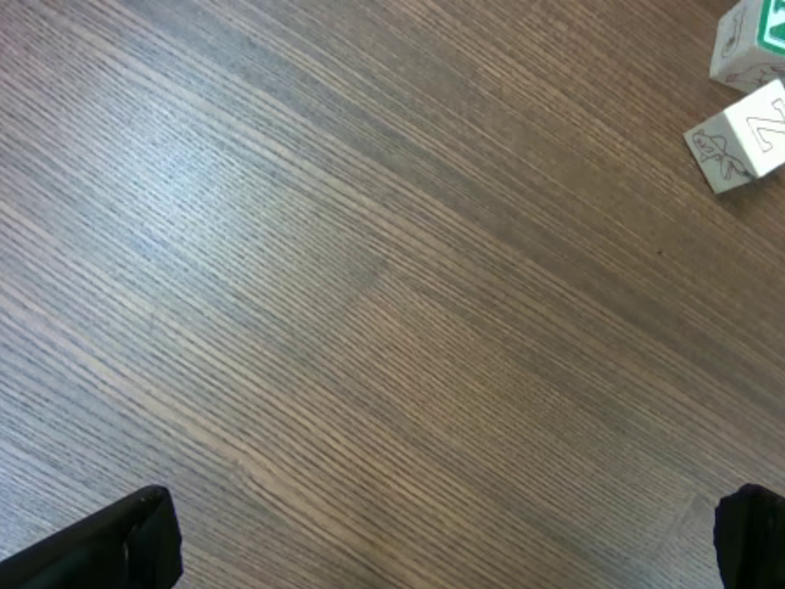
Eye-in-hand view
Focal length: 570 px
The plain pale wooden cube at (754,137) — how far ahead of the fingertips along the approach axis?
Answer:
Looks like 16.2 cm.
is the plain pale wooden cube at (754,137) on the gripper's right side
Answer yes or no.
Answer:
Yes.
